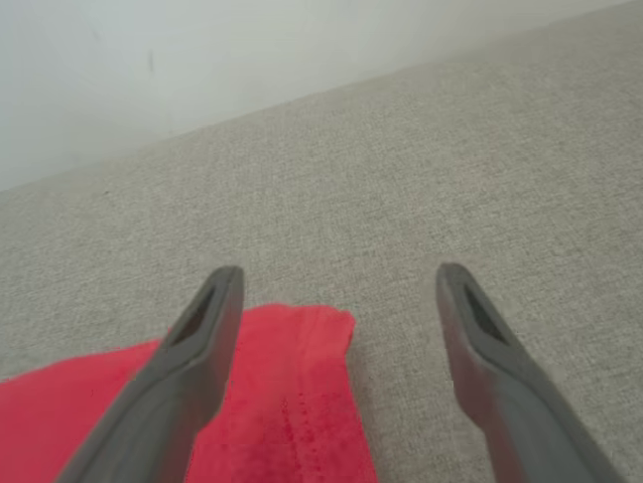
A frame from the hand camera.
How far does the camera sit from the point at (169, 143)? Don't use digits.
Twenty-nine centimetres
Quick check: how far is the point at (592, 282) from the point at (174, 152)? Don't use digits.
Twenty-two centimetres
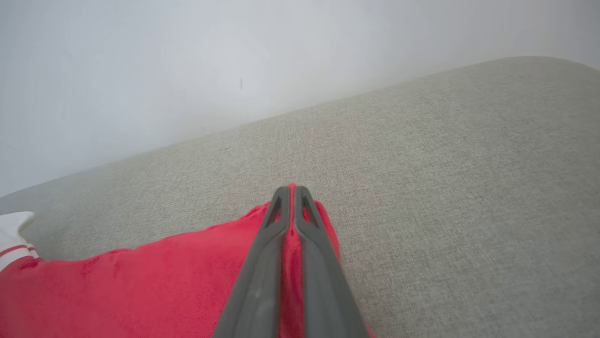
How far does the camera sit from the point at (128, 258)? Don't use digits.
Seventeen centimetres
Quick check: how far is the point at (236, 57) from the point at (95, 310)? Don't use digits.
Thirty-five centimetres
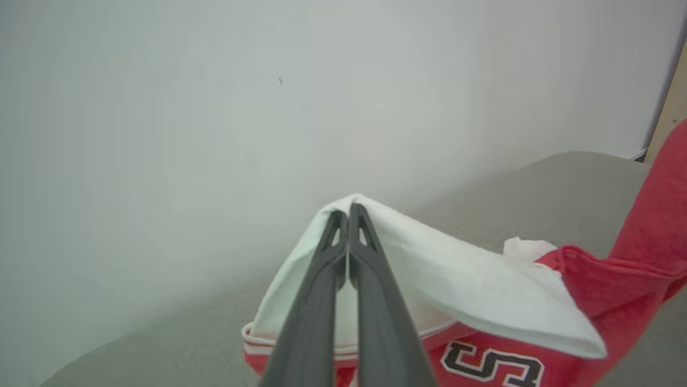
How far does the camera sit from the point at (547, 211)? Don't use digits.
Forty-one centimetres
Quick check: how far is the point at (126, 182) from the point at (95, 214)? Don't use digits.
Six centimetres
